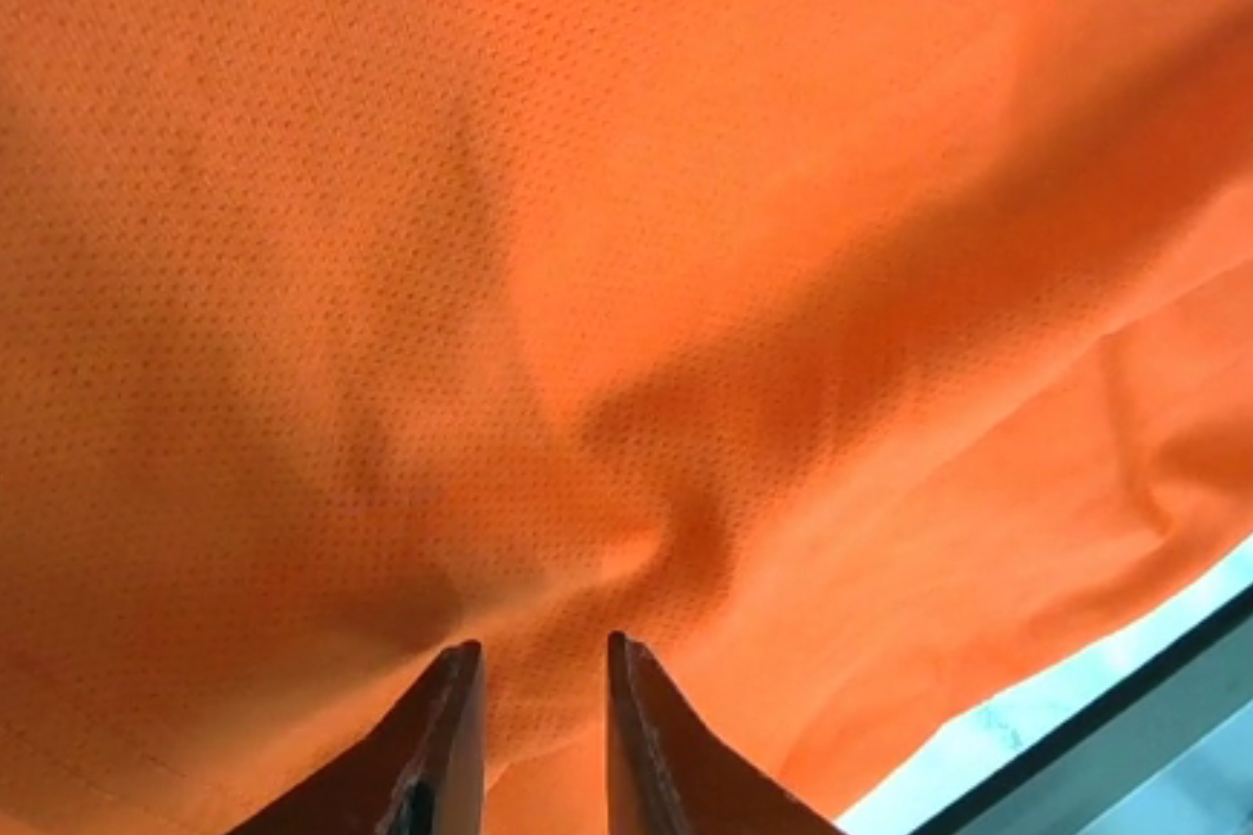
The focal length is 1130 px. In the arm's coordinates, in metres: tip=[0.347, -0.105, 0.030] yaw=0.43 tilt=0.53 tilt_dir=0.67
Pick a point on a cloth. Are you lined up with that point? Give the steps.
Cloth: pixel (208, 272)
Going straight down, the gripper lands at: (509, 623)
Gap right in the picture ≈ -0.027 m
Gap up in the picture ≈ 0.060 m
Picture right, in the arm's axes = (cos(yaw), sin(yaw)) = (cos(0.43), sin(0.43)) = (0.909, 0.417)
Picture up, in the arm's axes = (-sin(yaw), cos(yaw)) = (-0.417, 0.909)
Move = gap right · picture right + gap up · picture up = -0.027 · (0.909, 0.417) + 0.060 · (-0.417, 0.909) = (-0.050, 0.043) m
Goal = tip + move = (0.347, -0.105) + (-0.050, 0.043) = (0.297, -0.062) m
Distance to move = √((-0.050)² + 0.043²) = 0.066 m
Lined up (within 0.02 m)? 0.066 ≥ 0.02, so no
